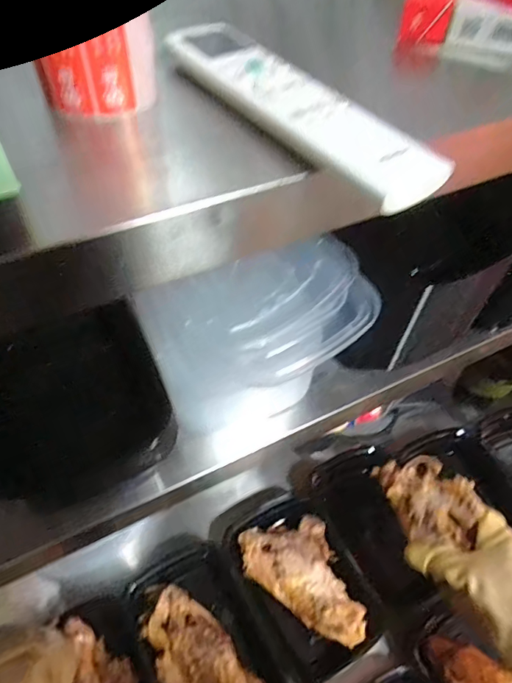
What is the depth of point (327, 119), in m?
0.24
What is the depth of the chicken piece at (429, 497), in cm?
58.4
